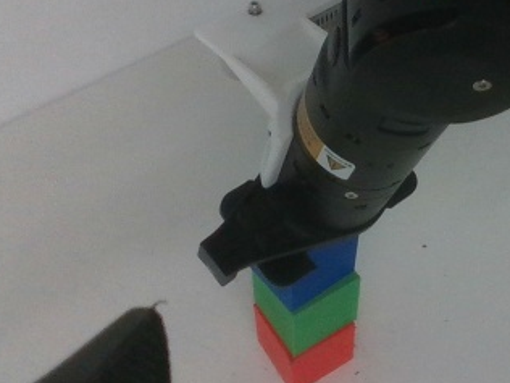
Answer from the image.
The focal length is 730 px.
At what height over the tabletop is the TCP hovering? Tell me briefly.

The tips are 376 millimeters up.

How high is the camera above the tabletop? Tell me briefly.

It's 485 millimeters up.

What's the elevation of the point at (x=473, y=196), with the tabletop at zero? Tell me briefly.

It's 0 millimeters up.

